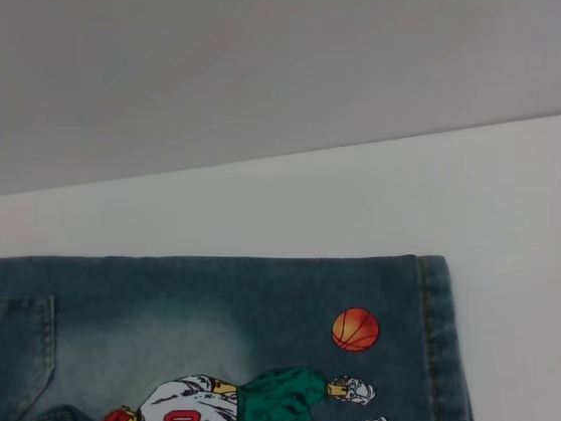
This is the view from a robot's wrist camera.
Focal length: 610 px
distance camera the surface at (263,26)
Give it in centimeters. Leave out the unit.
39.0
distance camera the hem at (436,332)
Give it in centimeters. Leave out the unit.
33.3
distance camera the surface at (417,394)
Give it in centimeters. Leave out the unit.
31.3
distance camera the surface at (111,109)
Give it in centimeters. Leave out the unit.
45.4
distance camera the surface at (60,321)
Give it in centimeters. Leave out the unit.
40.9
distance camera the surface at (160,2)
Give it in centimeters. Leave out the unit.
38.5
